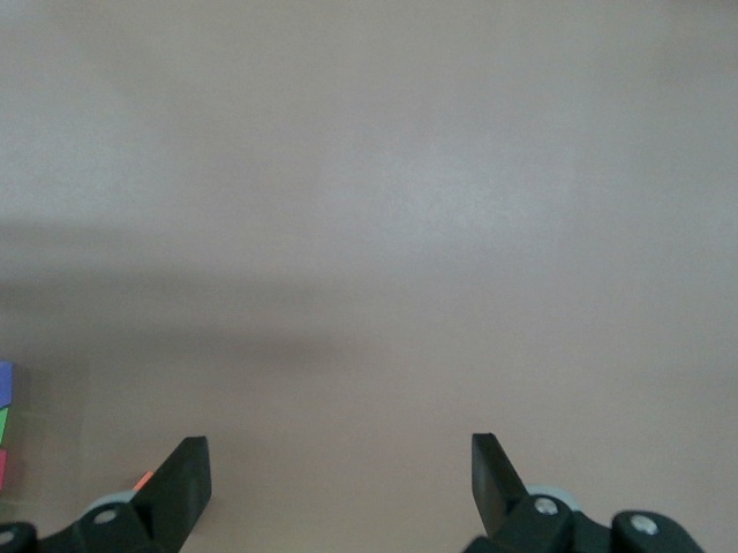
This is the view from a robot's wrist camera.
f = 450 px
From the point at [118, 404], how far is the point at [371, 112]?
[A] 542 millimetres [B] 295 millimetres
A
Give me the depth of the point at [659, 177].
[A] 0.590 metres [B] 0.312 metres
A
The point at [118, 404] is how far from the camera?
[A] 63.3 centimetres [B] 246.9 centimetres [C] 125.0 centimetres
A
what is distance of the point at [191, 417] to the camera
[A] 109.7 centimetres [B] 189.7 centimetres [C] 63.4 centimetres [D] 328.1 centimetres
C
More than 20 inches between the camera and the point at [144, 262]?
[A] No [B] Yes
B
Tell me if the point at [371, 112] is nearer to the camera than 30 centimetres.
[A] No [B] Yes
A
